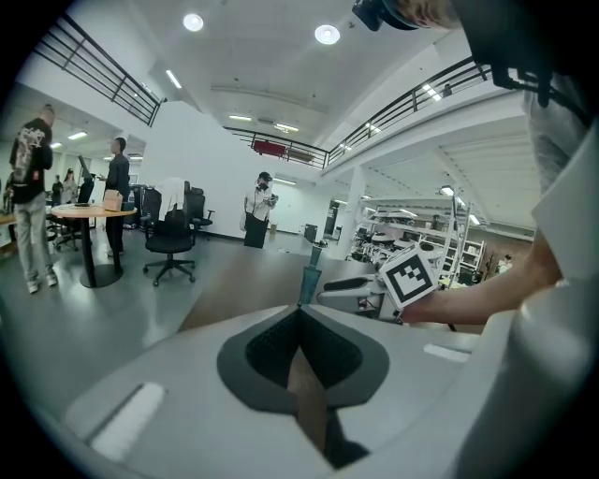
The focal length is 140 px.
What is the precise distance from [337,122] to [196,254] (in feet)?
20.64

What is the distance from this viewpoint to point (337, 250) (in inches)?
126.89

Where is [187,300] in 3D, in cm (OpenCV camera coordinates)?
(-108.5, 62.2, 110.5)

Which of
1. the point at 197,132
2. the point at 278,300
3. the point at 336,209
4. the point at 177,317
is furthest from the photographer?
the point at 336,209

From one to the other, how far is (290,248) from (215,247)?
6.585 feet

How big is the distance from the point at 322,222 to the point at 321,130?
4.72 m

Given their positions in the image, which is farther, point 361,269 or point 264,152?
point 264,152

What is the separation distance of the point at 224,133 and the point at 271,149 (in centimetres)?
215.5

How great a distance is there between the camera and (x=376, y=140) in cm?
209.3

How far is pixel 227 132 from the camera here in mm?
2822

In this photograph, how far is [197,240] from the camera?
2740 mm

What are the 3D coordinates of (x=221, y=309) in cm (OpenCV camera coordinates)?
(-15.0, 14.0, 23.8)

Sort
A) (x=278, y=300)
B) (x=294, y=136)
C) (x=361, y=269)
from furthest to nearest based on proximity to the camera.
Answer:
(x=294, y=136) → (x=361, y=269) → (x=278, y=300)

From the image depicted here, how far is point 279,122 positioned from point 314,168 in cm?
419.4

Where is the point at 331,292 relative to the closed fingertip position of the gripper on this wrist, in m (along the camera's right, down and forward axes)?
(0.049, 0.043, 0.125)

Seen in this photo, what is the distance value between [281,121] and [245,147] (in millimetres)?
5052

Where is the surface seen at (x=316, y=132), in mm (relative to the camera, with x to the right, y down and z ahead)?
(977, -5725, 6653)

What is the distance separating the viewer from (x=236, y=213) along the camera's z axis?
333.9 cm

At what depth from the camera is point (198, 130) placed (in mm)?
2586

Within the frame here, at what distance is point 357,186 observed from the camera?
282.4 cm

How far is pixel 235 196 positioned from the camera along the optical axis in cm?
325.0

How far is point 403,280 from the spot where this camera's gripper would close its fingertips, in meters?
0.15

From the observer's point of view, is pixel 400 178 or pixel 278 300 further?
pixel 400 178

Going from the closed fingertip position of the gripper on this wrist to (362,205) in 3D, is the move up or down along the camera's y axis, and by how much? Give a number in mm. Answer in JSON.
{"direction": "up", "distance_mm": 751}

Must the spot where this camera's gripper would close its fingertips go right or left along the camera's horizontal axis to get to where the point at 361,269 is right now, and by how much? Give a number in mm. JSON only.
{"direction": "right", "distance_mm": 328}

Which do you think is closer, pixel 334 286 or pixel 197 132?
pixel 334 286

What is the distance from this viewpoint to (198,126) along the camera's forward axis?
8.400 ft
